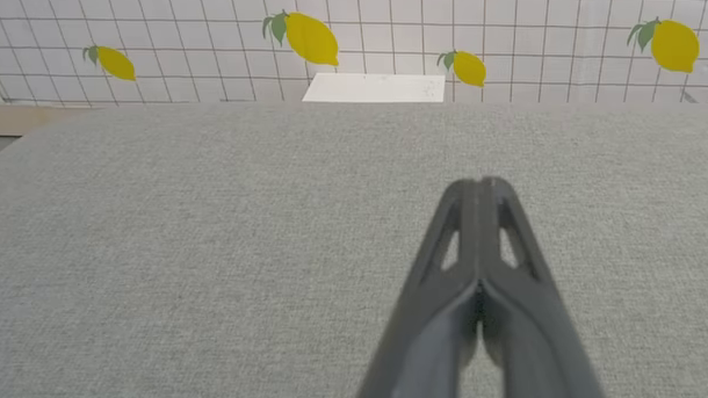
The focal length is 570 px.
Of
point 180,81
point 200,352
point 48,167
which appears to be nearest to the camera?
point 200,352

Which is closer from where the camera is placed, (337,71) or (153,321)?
(153,321)

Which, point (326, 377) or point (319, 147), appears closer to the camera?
point (326, 377)

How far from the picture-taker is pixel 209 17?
3.061 feet

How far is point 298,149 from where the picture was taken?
384 millimetres

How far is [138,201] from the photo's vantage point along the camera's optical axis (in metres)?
0.359

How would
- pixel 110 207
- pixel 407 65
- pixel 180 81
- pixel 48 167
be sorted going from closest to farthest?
pixel 110 207
pixel 48 167
pixel 407 65
pixel 180 81

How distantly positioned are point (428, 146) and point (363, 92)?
54.3cm

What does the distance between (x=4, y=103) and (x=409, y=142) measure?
1004mm

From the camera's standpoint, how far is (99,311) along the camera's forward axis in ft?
0.952

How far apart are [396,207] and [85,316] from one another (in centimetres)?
15.7

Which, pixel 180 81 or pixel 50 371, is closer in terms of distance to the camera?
pixel 50 371

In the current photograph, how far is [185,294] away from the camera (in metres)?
0.289

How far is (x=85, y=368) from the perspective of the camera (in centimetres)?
26.4

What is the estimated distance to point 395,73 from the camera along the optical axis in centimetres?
93.5

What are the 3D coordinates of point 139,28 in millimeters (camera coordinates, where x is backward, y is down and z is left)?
(-967, -280, 343)

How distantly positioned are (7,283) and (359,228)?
7.00 inches

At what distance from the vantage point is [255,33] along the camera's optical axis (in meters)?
0.934

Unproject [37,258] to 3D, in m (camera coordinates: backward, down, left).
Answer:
(-0.330, 0.030, 0.164)

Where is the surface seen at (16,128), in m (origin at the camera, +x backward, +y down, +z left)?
(-1.140, -0.135, 0.613)

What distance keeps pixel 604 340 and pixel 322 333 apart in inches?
4.77

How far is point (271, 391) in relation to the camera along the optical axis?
239 millimetres

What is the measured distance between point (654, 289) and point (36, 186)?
374 millimetres
